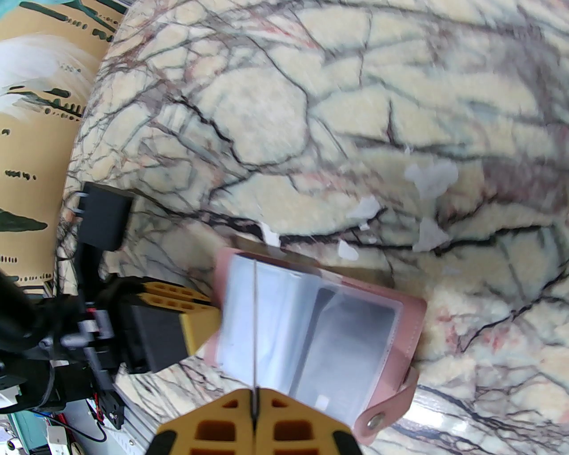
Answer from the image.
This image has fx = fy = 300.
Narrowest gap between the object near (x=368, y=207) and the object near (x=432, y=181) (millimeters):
24 mm
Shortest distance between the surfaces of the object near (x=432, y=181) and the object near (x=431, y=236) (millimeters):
12 mm
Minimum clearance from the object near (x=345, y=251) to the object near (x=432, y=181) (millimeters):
54 mm
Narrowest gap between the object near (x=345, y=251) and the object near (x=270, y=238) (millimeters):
45 mm
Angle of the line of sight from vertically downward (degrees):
29°
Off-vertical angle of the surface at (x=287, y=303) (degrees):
89°
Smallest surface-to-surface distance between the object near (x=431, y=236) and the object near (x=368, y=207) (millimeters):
29 mm
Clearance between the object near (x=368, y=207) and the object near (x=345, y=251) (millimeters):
15 mm
